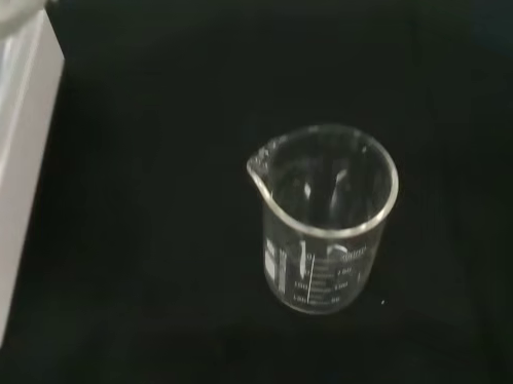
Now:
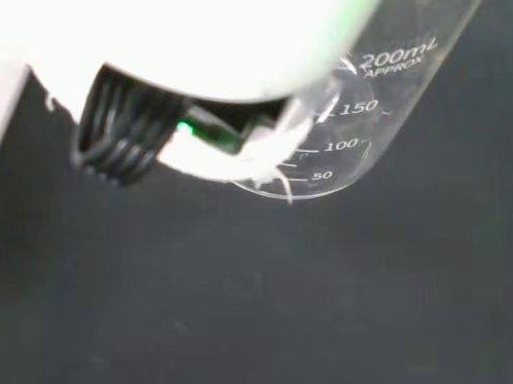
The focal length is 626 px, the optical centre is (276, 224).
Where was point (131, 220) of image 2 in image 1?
[135, 191]
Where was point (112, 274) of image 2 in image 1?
[128, 228]
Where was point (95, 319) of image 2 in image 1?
[122, 258]
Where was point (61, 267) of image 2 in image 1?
[95, 229]
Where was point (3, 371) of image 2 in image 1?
[71, 296]
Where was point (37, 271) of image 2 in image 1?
[81, 234]
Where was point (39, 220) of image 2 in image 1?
[76, 201]
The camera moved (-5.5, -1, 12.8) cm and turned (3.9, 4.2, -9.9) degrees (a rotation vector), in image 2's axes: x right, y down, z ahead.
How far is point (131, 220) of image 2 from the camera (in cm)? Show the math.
Match in image 1: (135, 191)
Lens distortion: small
Corrected for the turn = (135, 191) rotated by (-3.9, -4.2, 9.9) degrees = (91, 205)
Disparity in x = 91 - 131 = -40 px
Pixels from centre = 91 - 276 = -185 px
Depth = (focal length * move right - pixels from centre * move ahead) / disparity = (626 * (-5.5) - (-185) * 12.8) / (-40) = (-3443 - (-2368)) / (-40) = -1075 / (-40) = 26.9 cm
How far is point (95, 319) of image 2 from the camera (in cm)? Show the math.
Match in image 1: (122, 258)
Lens distortion: small
Corrected for the turn = (122, 258) rotated by (-3.9, -4.2, 9.9) degrees = (64, 270)
Disparity in y = 270 - 319 = -49 px
Pixels from centre = 270 - 224 = 46 px
Depth = (focal length * move down - pixels from centre * move ahead) / disparity = (626 * (-1) - 46 * 12.8) / (-49) = (-626 - 588.8) / (-49) = -1214.8 / (-49) = 24.8 cm
